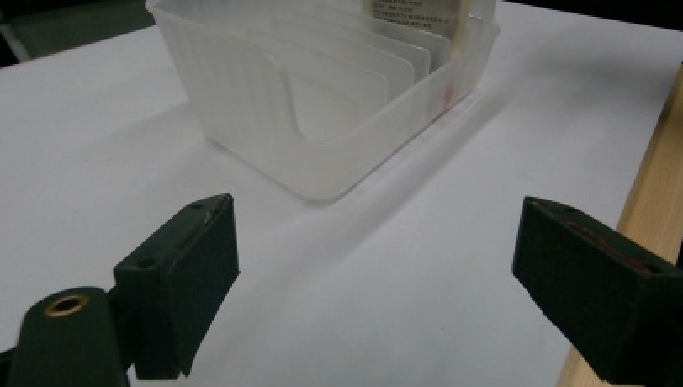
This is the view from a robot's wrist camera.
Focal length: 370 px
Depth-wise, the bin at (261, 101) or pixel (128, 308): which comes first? Pixel (128, 308), by the look of it.
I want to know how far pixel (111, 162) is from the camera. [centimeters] The depth is 25.1 cm.
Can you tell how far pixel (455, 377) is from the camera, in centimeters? Close to 15.2 cm.
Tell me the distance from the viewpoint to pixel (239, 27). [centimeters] I'd say 25.8 cm.
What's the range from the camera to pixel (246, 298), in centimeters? The camera is 17.8 cm from pixel (246, 298).
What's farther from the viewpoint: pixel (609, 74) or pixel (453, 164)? Pixel (609, 74) is deeper.
